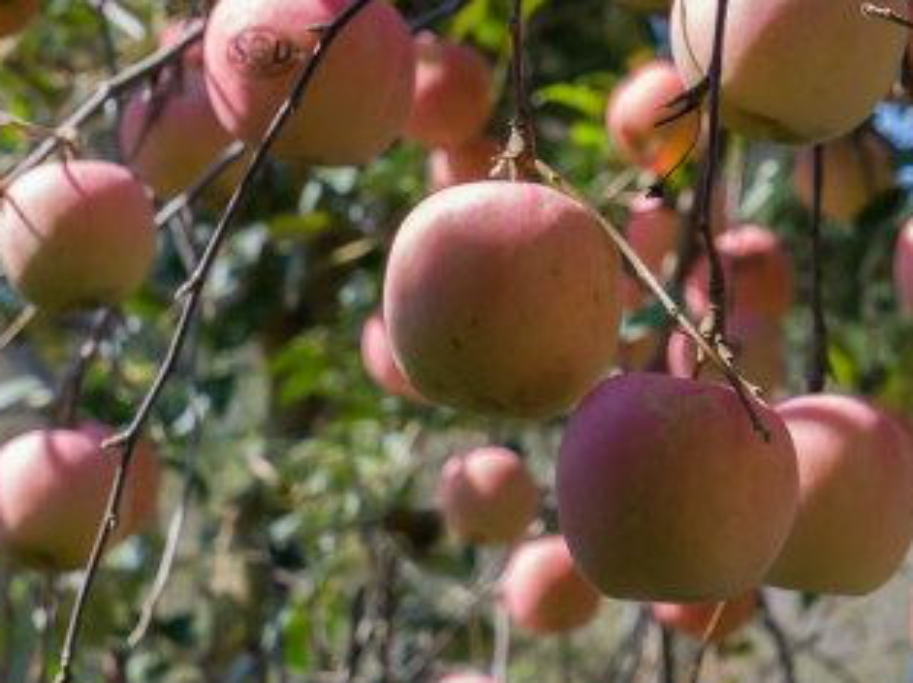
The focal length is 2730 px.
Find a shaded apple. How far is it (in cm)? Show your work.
Location: (504, 297)
Edges: (405, 222), (603, 373)
Span in pixels = √((603 − 405)² + (373 − 222)²) = 249 px
True span ≈ 7.8 cm
Depth = focal length × true span / span in pixels = 2730 × 7.8 / 249 = 85.5 cm
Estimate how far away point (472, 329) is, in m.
0.84
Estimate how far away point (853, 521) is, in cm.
98.3
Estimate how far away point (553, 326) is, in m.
0.85
